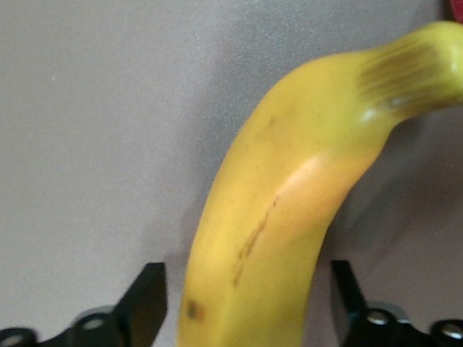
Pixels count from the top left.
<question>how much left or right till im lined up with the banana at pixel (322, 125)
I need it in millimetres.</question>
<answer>It's 23mm right.</answer>
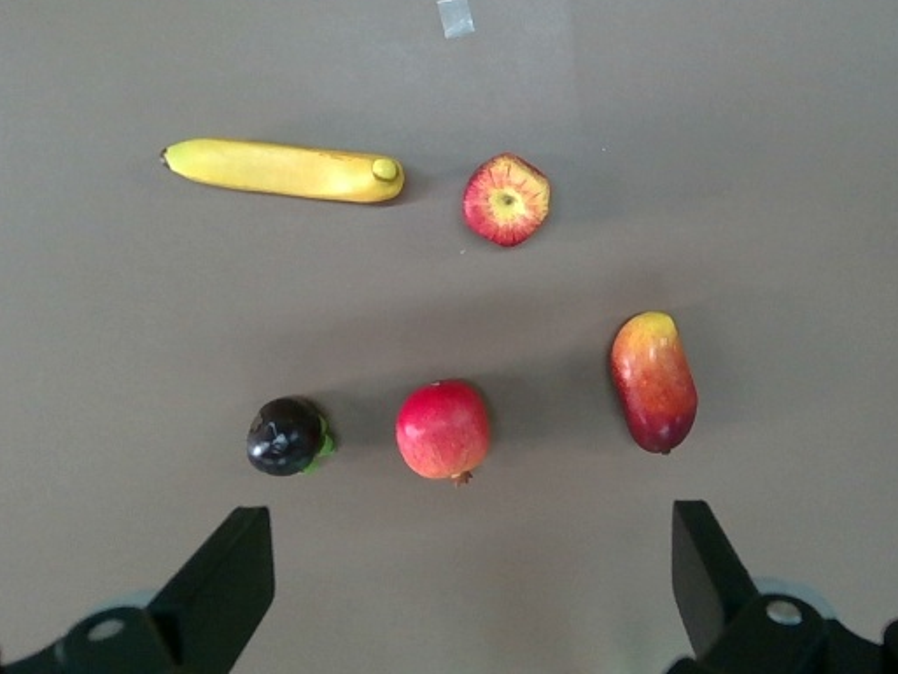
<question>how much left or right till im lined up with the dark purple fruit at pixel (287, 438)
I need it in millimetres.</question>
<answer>It's 177mm left.</answer>
